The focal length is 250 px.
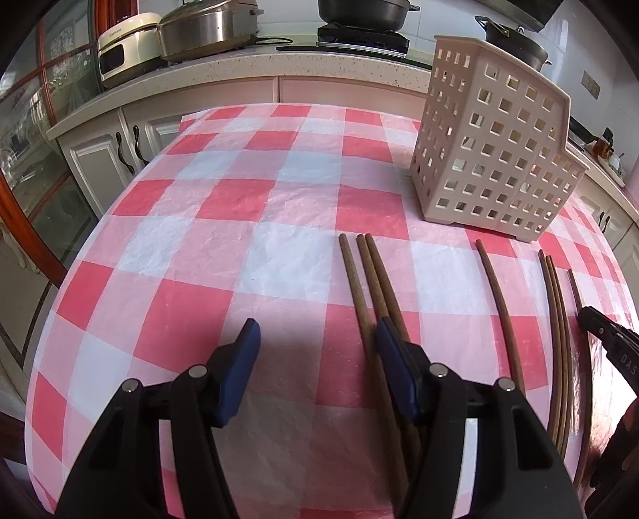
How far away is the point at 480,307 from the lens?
14.1 cm

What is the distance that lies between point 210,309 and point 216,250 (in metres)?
0.046

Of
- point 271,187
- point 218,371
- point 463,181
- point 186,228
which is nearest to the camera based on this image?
point 218,371

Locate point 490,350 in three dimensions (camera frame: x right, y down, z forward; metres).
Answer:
(0.110, 0.056, 0.122)

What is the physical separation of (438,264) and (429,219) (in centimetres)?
4.4

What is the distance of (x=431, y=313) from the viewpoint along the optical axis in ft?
0.455

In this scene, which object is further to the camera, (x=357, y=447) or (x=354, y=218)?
(x=354, y=218)

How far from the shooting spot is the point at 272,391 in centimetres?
11.0

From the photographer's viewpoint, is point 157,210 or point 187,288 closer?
point 187,288

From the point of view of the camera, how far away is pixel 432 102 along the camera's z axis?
0.509 ft

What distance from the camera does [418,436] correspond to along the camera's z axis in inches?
3.67

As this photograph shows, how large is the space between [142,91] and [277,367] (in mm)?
547

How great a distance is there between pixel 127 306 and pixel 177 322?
0.154 feet

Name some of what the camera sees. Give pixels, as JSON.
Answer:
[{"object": "steel pan", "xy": [208, 31]}]

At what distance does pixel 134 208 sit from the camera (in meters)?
0.189

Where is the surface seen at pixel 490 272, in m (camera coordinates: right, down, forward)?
(0.132, 0.007, 0.156)

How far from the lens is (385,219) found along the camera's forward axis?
0.613 ft

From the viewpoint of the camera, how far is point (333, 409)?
0.106 m
